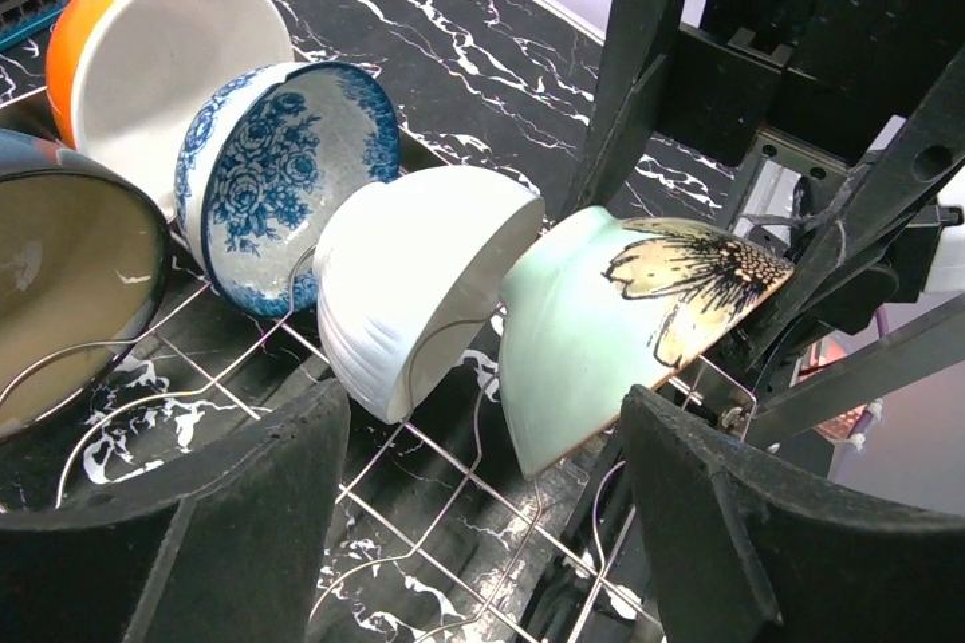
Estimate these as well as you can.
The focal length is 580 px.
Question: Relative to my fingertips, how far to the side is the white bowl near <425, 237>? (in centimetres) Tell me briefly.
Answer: 2.1 cm left or so.

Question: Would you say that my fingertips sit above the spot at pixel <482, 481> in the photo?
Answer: Yes.

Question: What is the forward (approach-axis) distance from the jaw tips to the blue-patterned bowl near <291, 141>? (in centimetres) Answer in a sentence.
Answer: The blue-patterned bowl near <291, 141> is 17.4 cm ahead.

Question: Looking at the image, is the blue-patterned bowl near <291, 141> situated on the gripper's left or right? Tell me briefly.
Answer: The blue-patterned bowl near <291, 141>? left.

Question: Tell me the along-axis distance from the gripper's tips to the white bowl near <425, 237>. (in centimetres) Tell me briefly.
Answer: 7.4 cm from the fingertips.

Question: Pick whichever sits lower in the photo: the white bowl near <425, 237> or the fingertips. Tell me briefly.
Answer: The fingertips are lower in the photo.

